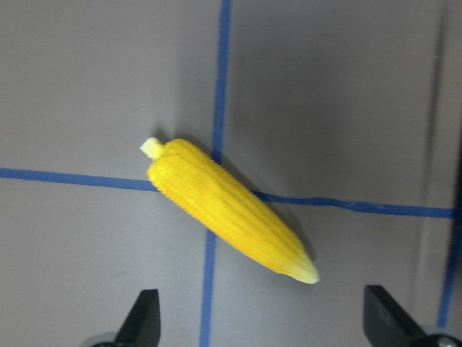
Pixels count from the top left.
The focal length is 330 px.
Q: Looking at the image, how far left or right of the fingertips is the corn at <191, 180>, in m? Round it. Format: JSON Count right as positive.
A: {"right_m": -0.05}
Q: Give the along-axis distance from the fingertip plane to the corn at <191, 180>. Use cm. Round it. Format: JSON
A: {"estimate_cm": 12}
